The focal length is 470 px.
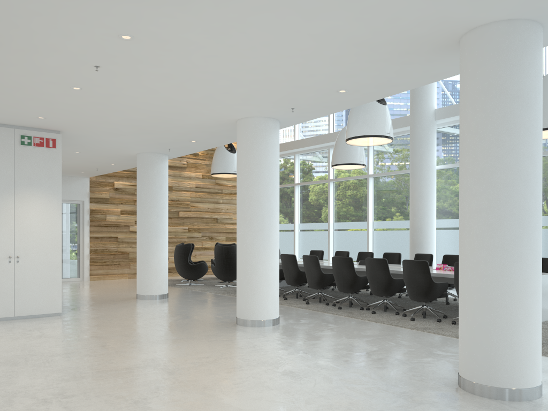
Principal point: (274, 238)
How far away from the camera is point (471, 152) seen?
13.3ft

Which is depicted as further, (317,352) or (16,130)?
(16,130)

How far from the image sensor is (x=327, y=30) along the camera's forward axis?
13.3 feet

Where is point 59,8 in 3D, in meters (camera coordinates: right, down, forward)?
(-1.66, -1.78, 3.68)

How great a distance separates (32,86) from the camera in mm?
5592

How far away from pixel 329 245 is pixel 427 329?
873cm

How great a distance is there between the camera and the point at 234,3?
3.60 metres

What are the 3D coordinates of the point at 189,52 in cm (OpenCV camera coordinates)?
(-81, -178, 455)

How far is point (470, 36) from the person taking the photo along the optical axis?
13.3ft

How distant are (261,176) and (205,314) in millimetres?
2681

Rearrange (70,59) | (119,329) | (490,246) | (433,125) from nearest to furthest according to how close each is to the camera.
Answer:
(490,246) → (70,59) → (119,329) → (433,125)

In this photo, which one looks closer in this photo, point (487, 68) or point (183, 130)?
point (487, 68)

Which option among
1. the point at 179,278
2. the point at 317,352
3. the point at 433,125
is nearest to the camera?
the point at 317,352

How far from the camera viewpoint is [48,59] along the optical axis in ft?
15.6

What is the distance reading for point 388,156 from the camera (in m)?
13.9

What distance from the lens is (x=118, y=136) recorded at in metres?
8.41

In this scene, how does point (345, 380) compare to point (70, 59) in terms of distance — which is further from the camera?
point (70, 59)

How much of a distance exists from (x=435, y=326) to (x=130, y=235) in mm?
10597

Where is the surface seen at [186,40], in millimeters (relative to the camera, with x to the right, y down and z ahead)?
(-790, -1782, 4284)

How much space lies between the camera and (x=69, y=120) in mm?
7210

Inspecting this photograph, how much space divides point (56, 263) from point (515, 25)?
7.23 meters

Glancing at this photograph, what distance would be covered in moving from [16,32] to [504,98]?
4.17 metres

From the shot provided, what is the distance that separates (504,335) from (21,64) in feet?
17.3
